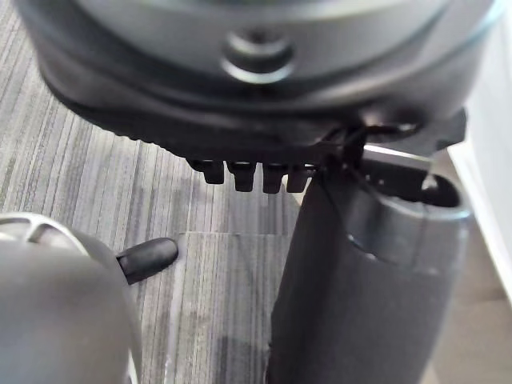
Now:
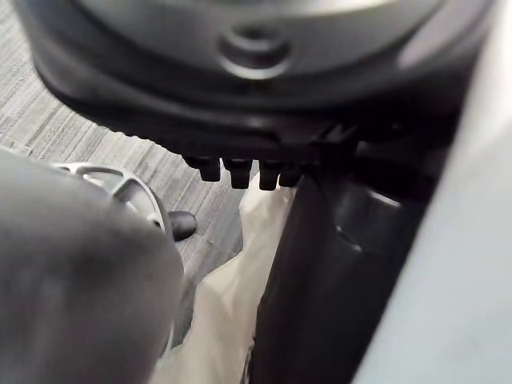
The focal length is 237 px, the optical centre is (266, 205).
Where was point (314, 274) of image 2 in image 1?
on the gripper
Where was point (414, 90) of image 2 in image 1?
moved
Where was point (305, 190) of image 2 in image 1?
on the gripper
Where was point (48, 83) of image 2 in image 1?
on the gripper
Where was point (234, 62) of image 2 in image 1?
moved
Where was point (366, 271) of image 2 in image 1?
moved
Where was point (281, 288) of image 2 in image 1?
on the gripper
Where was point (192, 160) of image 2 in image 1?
on the gripper
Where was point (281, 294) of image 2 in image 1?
on the gripper
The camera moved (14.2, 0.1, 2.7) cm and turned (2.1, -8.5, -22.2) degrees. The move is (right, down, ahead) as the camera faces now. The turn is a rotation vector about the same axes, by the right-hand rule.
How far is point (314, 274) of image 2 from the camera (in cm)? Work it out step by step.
In image 1: it moves with the camera, so can't triangulate
Estimated depth: about 6.2 cm
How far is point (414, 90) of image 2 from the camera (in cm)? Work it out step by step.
In image 1: it moved, so can't triangulate
Estimated depth: about 5.0 cm
